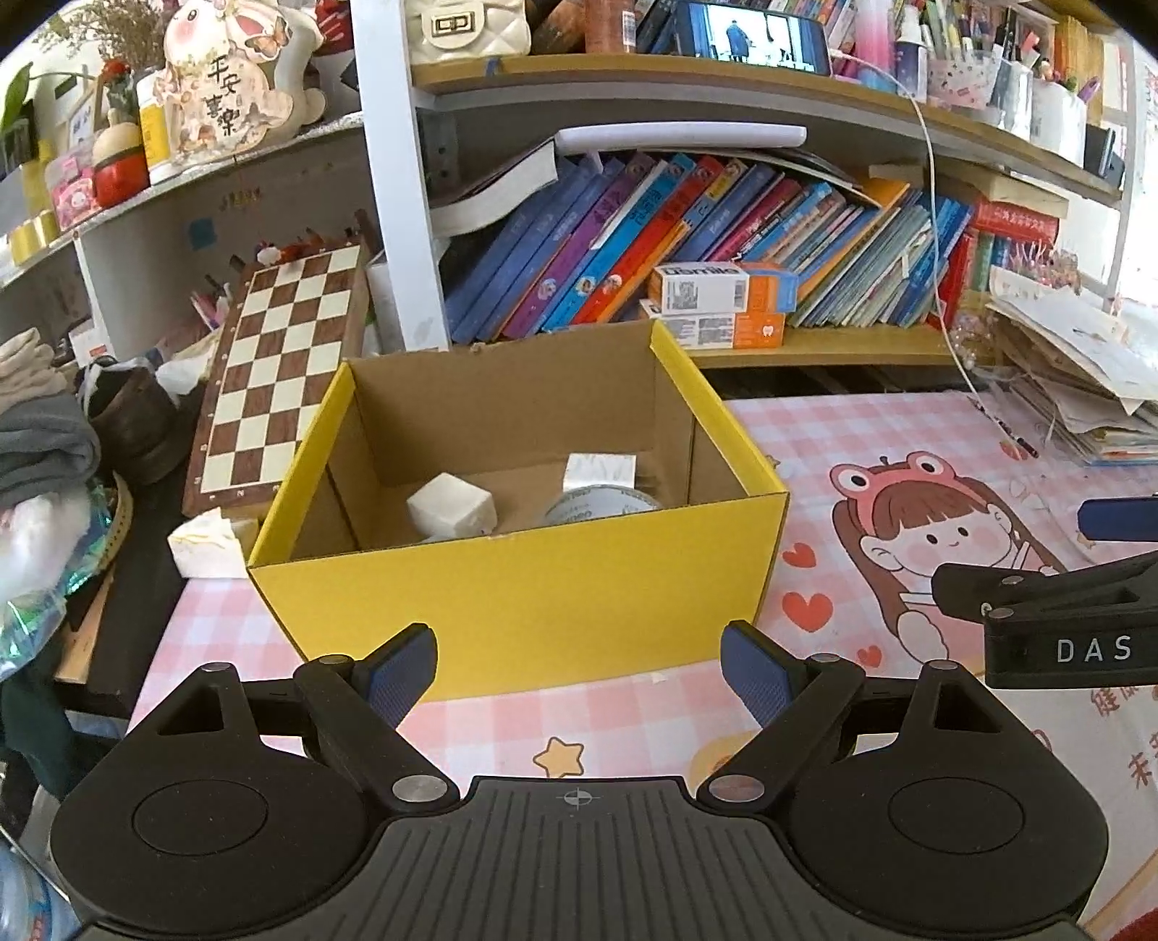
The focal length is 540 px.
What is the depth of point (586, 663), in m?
0.273
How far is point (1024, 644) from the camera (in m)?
0.089
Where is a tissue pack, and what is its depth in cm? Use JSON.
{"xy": [206, 543], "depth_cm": 34.0}
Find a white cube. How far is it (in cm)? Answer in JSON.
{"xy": [453, 504], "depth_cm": 36.2}
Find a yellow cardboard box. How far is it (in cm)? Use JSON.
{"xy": [522, 601], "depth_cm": 23.5}
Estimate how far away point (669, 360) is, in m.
0.355
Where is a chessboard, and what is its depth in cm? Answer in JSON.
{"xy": [283, 377], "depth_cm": 40.3}
